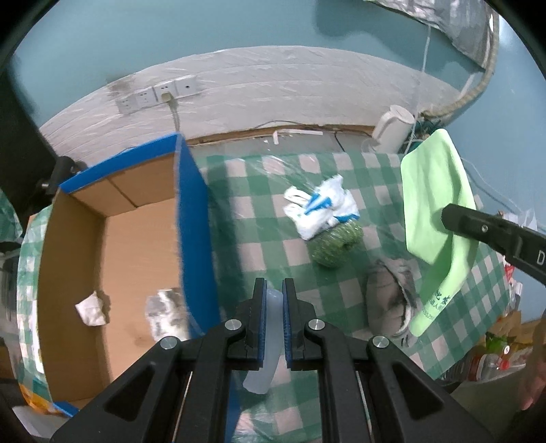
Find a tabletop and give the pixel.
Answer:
(478, 273)

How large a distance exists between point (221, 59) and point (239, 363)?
0.777 metres

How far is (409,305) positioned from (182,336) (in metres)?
0.240

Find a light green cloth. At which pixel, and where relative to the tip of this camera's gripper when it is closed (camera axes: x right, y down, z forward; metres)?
(434, 211), offset (0.125, -0.049, -0.006)

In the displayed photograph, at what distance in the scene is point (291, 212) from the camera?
0.852 feet

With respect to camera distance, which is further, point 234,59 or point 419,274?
point 234,59

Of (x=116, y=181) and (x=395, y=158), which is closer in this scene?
(x=116, y=181)

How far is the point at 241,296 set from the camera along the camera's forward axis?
22.8 centimetres

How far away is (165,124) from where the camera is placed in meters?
0.705

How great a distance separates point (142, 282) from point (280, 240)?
197mm

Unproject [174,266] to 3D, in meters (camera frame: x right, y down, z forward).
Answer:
(-0.126, 0.048, 0.250)

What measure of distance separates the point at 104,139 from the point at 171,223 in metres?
0.817

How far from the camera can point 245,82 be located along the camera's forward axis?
617mm

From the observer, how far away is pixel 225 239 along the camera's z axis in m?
0.257

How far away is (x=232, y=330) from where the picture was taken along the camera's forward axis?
7.7 centimetres

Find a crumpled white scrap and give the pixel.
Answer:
(90, 308)

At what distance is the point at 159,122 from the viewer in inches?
26.98

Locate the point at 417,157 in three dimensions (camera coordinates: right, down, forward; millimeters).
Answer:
(126, -62, 141)

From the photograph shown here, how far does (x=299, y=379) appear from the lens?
19.4 centimetres

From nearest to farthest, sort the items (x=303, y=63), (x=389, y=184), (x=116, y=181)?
(x=116, y=181)
(x=389, y=184)
(x=303, y=63)
